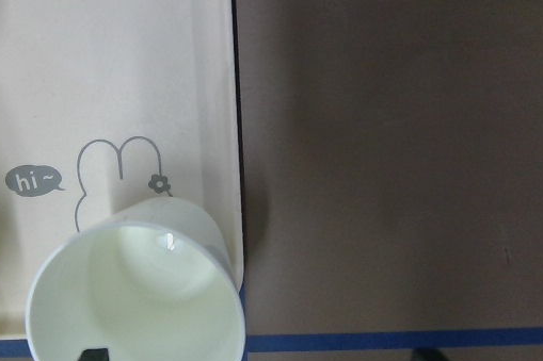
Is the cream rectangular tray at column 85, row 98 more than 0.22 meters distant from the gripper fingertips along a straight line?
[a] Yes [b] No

b

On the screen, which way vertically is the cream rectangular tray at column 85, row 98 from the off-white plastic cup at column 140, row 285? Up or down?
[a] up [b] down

a

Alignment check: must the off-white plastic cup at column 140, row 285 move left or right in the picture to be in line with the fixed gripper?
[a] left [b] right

b

